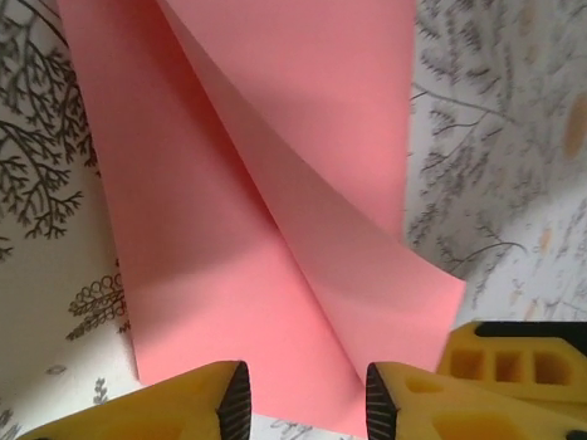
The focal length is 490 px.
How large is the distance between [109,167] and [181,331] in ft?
0.14

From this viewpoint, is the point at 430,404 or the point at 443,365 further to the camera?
the point at 443,365

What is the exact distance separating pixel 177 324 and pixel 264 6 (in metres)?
0.07

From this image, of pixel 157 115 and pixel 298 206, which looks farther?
pixel 298 206

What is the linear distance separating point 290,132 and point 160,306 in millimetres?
51

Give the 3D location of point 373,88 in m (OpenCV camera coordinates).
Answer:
(0.023, -0.037, 0.137)

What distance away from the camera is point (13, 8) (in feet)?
0.24

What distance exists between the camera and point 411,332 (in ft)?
0.46

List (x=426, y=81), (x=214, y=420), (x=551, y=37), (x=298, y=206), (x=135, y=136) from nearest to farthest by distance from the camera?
(x=214, y=420) < (x=135, y=136) < (x=298, y=206) < (x=426, y=81) < (x=551, y=37)

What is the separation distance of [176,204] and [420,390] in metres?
0.06

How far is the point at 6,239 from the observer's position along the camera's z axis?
0.271ft

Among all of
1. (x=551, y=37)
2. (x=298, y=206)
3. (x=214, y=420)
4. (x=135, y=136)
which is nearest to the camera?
(x=214, y=420)

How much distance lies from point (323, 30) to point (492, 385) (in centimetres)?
11.2

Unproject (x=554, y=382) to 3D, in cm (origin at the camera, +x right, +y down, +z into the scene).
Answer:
(7.8, 4.9, 14.6)

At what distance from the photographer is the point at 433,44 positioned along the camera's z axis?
0.505 feet

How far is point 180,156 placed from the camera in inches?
3.93

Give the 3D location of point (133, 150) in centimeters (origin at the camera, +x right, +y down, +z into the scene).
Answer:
(-3.0, -1.3, 9.3)

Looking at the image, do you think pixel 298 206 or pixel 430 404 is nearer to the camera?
pixel 430 404

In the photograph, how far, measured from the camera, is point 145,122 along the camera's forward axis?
0.09 metres

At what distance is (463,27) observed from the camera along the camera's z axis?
0.16 meters

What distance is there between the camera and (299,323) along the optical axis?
0.460 ft

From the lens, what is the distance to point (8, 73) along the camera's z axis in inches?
2.99
